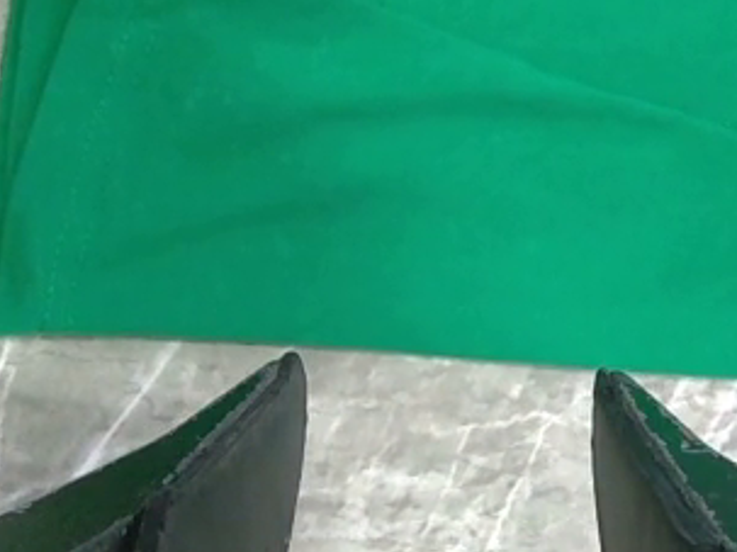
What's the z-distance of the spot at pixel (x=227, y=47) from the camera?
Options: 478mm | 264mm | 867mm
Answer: 264mm
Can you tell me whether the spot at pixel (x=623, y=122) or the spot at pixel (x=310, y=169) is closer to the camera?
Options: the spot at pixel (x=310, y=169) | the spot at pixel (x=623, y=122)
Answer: the spot at pixel (x=310, y=169)
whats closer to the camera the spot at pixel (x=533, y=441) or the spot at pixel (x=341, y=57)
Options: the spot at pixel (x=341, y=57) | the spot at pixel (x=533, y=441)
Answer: the spot at pixel (x=341, y=57)
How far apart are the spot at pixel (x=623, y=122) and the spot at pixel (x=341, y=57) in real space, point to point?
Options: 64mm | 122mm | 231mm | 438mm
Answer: 122mm
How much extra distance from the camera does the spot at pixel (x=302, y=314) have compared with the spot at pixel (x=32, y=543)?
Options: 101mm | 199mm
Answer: 199mm
